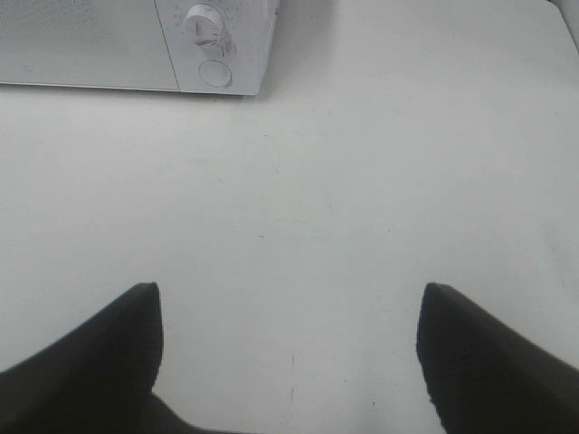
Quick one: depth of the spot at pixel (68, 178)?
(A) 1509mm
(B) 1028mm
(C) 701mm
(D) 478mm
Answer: D
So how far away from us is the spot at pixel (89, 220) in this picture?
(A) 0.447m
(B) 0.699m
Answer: A
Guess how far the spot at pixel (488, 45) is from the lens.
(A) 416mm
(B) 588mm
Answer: B
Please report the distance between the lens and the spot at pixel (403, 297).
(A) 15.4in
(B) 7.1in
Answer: A
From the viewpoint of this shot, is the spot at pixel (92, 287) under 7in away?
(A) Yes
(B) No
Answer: B
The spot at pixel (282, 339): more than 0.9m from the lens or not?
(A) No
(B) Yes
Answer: A
